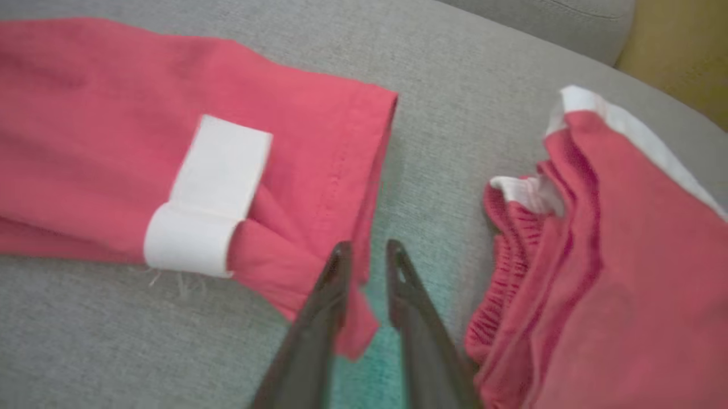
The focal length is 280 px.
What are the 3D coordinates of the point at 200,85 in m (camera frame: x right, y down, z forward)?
(-0.067, -0.049, 0.118)

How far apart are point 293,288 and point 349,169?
4.8 cm

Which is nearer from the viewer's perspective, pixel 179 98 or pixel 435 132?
pixel 179 98

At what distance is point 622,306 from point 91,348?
18.4cm

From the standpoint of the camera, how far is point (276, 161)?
0.111 m

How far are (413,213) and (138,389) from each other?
13.2 cm

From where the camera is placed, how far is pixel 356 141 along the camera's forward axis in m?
0.111

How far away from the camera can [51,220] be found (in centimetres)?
9.3

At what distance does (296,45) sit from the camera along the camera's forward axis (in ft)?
0.548

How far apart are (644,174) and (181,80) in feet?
0.604

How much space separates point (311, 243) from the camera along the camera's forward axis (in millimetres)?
101

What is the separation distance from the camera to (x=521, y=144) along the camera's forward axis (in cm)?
16.2

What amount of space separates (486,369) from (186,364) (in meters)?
0.111

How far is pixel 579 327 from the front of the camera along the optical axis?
2.96 inches

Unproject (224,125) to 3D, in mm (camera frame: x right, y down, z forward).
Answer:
(-51, -29, 104)

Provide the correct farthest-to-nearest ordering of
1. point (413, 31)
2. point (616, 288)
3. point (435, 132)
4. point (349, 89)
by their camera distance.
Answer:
point (413, 31)
point (435, 132)
point (349, 89)
point (616, 288)

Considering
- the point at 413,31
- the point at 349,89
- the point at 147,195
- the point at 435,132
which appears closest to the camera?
the point at 147,195

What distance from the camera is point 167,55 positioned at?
0.117 m

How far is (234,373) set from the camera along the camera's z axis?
0.102m

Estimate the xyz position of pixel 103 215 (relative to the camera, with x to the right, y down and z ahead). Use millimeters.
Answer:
(-90, 4, 94)

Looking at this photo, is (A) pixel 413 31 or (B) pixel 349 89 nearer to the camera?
(B) pixel 349 89

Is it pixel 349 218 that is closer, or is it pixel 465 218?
pixel 349 218

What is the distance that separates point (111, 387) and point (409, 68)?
0.208 metres
